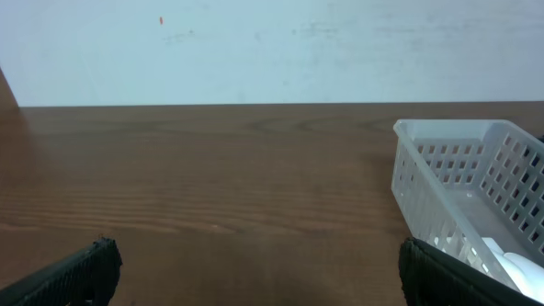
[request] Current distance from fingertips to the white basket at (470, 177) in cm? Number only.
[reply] 37.0
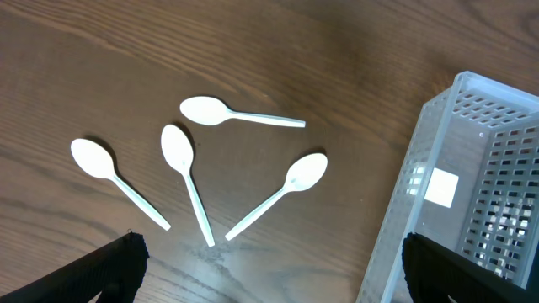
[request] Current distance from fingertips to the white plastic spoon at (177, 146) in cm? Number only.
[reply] 29.8
